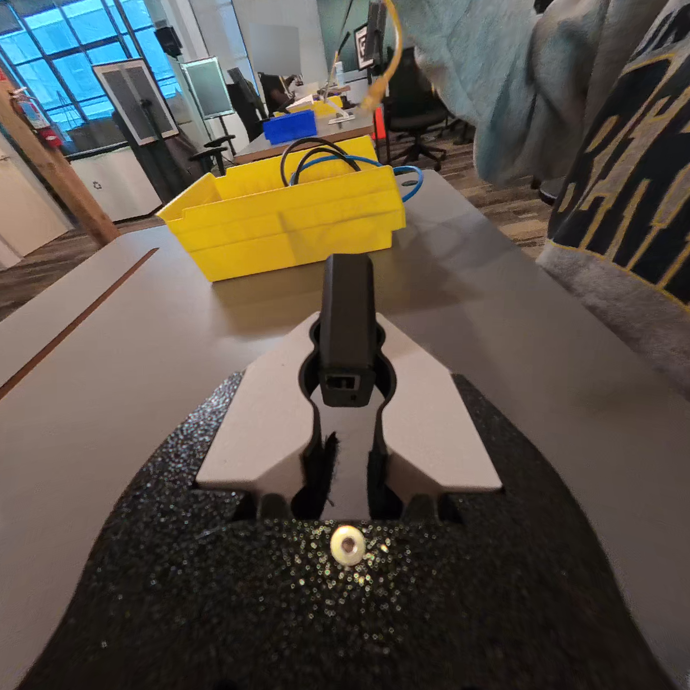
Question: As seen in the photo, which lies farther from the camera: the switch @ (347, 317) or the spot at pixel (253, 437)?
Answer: I think the switch @ (347, 317).

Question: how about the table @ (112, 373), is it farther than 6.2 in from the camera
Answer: yes

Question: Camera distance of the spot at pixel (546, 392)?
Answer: It's 7.8 in away.

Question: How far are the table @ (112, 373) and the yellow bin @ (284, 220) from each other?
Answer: It comes to 10.0 in.

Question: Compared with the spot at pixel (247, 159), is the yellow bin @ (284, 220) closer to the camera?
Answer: yes

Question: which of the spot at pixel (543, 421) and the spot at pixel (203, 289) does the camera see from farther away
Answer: The spot at pixel (203, 289) is further.

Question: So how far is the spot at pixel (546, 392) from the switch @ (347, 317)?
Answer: It's about 6.7 in.

